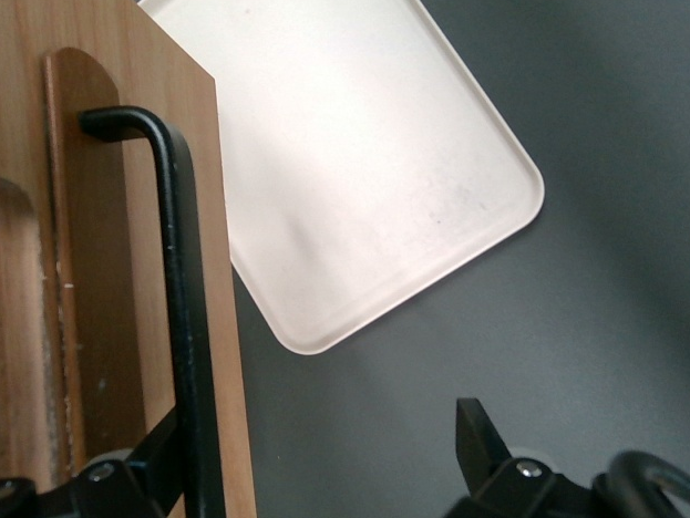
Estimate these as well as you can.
Checking: how far is the point at (411, 96) from my camera right now? Roughly is fine. Tell me briefly.
Somewhere near 15 inches.

From this vantage point, how far off is the handle at (179, 272)? Roughly is fine. Tell me briefly.
Close to 5 inches.

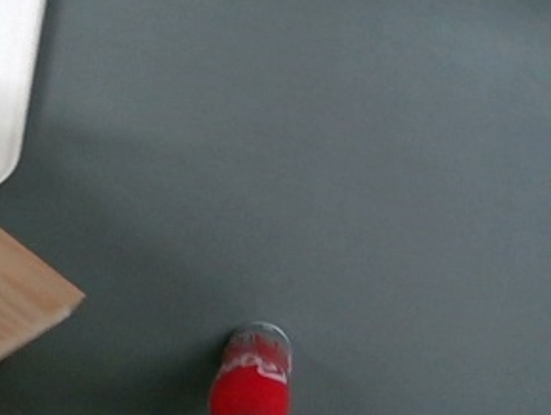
Checking: how far is the point at (238, 139) from my camera right now? Roughly is fine. Tell me briefly.
Somewhere near 23 inches.

From this vantage point, how far off is the point at (133, 35)? Roughly is fine. Tell me briefly.
Close to 22 inches.

